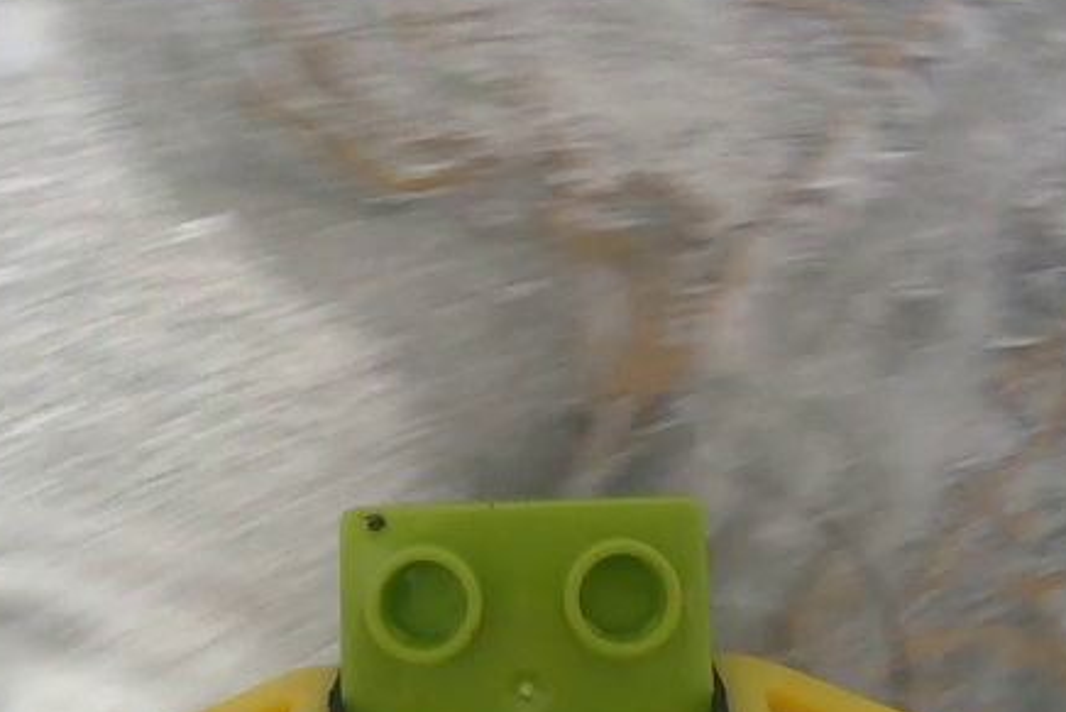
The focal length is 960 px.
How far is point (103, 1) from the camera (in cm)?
13.2
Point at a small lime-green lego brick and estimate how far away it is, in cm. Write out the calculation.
Pixel: (526, 654)
Edges: (343, 698), (712, 688)
Span in the image = √((712 - 343)² + (698 - 688)²) = 369 px
Real span ≈ 3.1 cm
Distance = focal length × real span / span in the image = 960 × 3.1 / 369 = 8.1 cm
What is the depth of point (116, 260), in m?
0.127
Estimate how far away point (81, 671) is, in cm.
11.9
